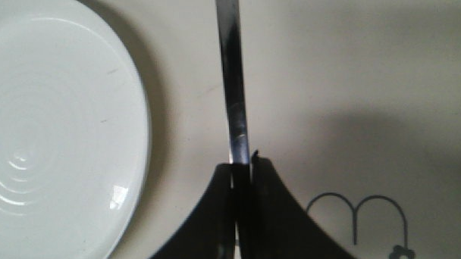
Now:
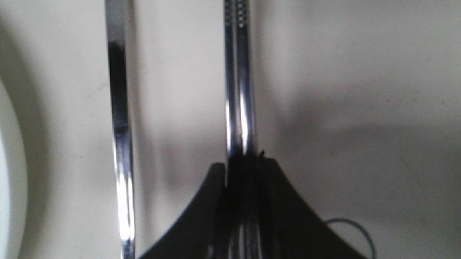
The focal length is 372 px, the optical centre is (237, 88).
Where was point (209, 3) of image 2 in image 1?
[291, 37]
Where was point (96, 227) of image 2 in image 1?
[194, 192]
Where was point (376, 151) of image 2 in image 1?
[410, 148]
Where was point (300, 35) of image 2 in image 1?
[355, 61]
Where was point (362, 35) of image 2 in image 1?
[401, 64]
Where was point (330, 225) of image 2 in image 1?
[372, 203]
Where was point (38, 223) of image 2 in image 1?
[150, 187]
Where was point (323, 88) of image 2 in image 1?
[371, 99]
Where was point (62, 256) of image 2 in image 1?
[165, 213]
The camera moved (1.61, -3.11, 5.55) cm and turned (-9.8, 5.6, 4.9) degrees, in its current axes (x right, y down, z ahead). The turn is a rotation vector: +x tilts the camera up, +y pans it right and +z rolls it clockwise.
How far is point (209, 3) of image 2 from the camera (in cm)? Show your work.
Match in image 1: (291, 37)
Lens distortion: small
With the camera's turn undone = (291, 37) rotated by (9.8, -5.6, -4.9) degrees = (248, -32)
Shift in x = 248 − 209 = 39 px
Pixels from centre = 248 − 237 = 11 px
Depth = (focal length × move right − pixels from centre × move ahead) ÷ shift = (372 × 1.61 − 11 × 5.55) ÷ 39 = (598.92 − 61.05) ÷ 39 = 537.87 ÷ 39 = 13.8 cm
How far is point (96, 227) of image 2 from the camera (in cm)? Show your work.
Match in image 1: (194, 192)
Lens distortion: small
With the camera's turn undone = (194, 192) rotated by (9.8, -5.6, -4.9) degrees = (165, 132)
Shift in y = 132 − 227 = -95 px
Pixels from centre = 132 − 88 = 44 px
Depth = (focal length × move down − pixels from centre × move ahead) ÷ shift = (372 × (-3.11) − 44 × 5.55) ÷ (-95) = (-1156.92 − 244.2) ÷ (-95) = -1401.12 ÷ (-95) = 14.7 cm
